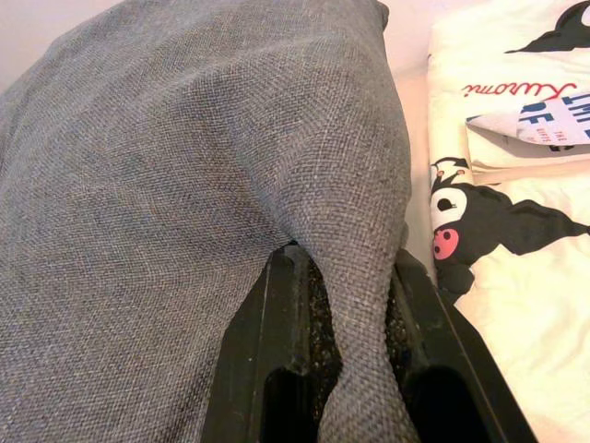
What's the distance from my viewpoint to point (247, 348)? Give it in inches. 2.4 inches from the camera.
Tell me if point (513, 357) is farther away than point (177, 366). yes
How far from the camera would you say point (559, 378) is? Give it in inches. Its depth is about 10.7 inches.
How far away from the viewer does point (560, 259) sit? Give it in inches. It's about 13.1 inches away.
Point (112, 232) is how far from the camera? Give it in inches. Somewhere near 4.1 inches.
